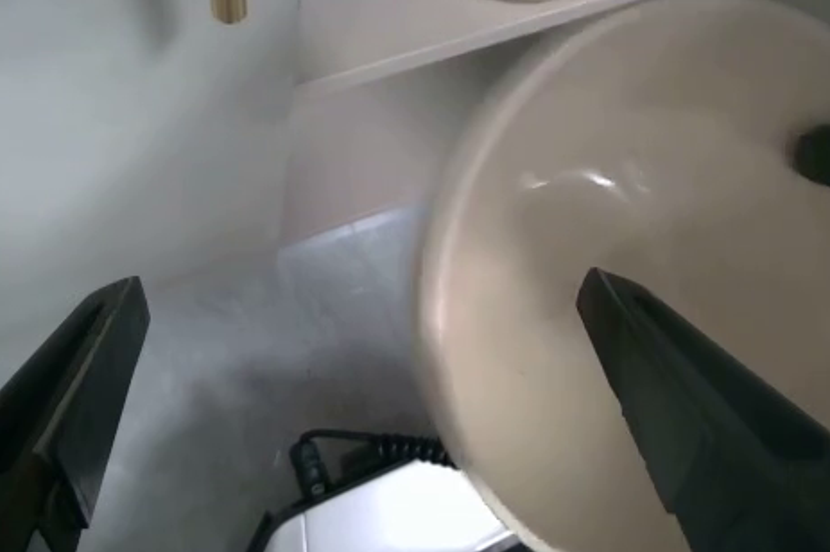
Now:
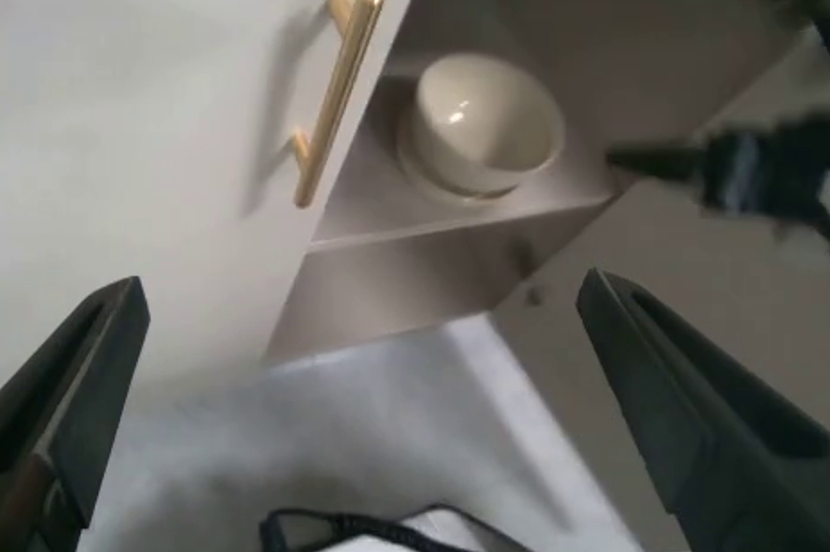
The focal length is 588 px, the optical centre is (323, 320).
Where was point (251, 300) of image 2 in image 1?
[231, 179]
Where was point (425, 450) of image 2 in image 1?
hidden
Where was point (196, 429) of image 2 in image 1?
[219, 325]
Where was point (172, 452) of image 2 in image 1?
[195, 354]
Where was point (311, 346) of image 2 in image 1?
[342, 217]
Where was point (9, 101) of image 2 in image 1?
out of view
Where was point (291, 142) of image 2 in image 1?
out of view
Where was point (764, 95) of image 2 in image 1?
out of view
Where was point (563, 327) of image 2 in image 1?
hidden
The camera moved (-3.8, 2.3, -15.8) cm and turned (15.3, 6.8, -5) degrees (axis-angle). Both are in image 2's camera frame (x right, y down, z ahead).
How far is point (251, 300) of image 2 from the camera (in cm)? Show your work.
In image 1: (231, 179)
Lens distortion: small
Corrected for the turn = (231, 179) rotated by (-15.3, -6.8, 5) degrees = (167, 327)
Disparity in x = 167 - 251 = -84 px
Pixels from centre = 167 - 323 = -156 px
Depth = (focal length * move right - pixels from centre * move ahead) / disparity = (588 * (-3.8) - (-156) * (-15.8)) / (-84) = (-2234.4 - 2464.8) / (-84) = -4699.2 / (-84) = 55.9 cm
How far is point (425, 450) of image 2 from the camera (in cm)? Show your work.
In image 1: hidden, so can't triangulate
Depth ~ 90.3 cm
